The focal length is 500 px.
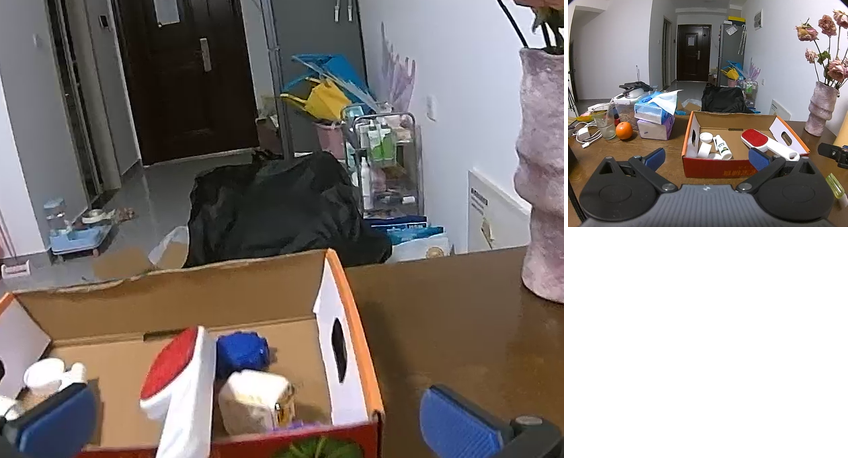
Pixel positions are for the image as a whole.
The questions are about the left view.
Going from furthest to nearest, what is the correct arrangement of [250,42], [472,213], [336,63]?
[250,42] → [336,63] → [472,213]

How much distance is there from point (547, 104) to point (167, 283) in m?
0.379

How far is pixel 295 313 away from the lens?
18.55 inches

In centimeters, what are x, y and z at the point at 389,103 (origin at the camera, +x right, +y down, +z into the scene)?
(52.4, -61.3, 234.2)

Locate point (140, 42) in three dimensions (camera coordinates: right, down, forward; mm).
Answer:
(-1291, -1758, 4325)

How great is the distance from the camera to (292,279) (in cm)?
45.9

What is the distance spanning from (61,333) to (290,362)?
0.241m

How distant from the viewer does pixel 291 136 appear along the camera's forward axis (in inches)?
117.82

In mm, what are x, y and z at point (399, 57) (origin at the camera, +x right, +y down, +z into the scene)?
(507, -745, 2030)

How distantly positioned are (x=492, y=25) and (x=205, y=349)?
1108 mm

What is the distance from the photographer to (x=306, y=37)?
277.2 centimetres

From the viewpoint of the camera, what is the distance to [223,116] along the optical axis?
4616 millimetres

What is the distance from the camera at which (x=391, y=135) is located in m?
1.805

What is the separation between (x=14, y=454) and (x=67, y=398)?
42mm

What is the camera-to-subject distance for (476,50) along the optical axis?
1.222 meters

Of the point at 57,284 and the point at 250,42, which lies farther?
the point at 250,42

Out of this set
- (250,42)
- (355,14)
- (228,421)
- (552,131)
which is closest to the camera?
(228,421)

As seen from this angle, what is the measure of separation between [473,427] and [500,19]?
1186mm

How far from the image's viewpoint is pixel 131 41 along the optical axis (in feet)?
14.157

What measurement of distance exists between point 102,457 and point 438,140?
162.8 centimetres

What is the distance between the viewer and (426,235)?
1.691 m

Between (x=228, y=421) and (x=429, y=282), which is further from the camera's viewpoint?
(x=429, y=282)

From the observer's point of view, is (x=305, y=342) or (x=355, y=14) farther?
(x=355, y=14)
